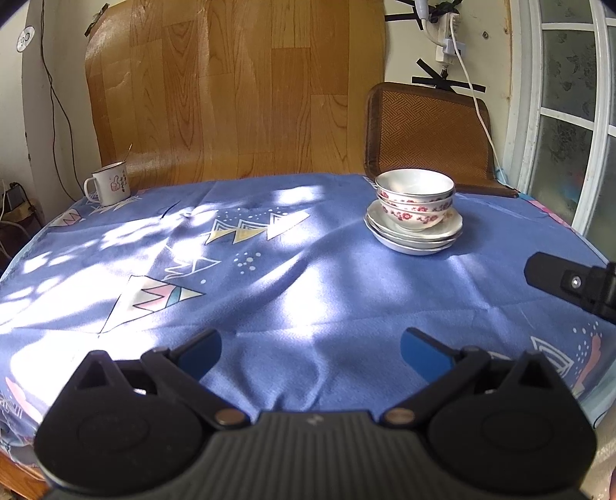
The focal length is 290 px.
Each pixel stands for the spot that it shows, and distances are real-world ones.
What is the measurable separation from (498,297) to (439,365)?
8.32 inches

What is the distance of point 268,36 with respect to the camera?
1.636 feet

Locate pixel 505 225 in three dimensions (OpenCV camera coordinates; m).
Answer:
(0.311, -0.064, 0.395)

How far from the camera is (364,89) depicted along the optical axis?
23.26 inches

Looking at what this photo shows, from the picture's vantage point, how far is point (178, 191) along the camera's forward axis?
556 mm

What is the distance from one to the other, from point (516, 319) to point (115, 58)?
36.36 inches

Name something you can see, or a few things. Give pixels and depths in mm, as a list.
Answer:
- blue patterned tablecloth (292, 292): 268 mm
- white enamel mug (108, 188): 505 mm

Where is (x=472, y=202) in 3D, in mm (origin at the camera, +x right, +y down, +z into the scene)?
(291, -115, 467)

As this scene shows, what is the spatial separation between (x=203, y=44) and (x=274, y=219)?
49.7cm

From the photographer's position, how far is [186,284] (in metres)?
0.280

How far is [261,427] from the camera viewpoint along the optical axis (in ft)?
0.183

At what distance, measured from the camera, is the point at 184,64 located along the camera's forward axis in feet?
1.666

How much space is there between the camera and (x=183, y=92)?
0.548m

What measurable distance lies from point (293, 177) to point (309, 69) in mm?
269

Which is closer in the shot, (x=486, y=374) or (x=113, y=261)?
(x=486, y=374)

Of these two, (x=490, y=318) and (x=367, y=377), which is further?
(x=490, y=318)

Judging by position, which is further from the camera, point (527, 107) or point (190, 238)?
point (527, 107)

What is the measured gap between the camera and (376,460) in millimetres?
46
